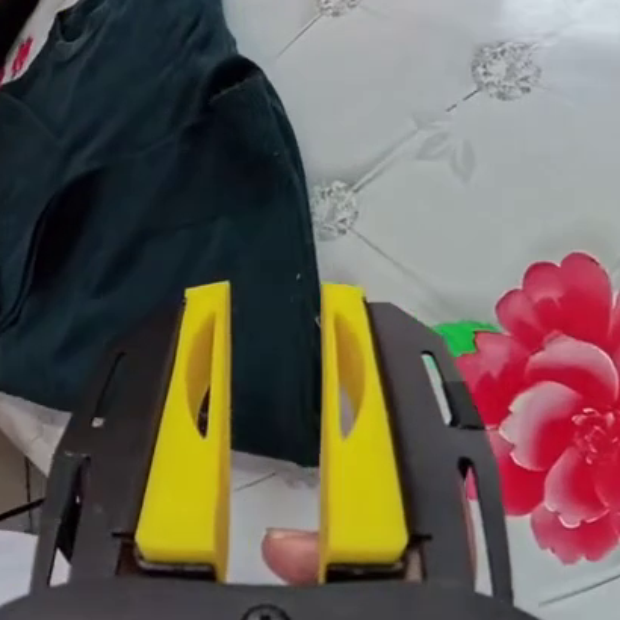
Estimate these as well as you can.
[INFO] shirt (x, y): (142, 164)
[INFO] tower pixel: Tower not found
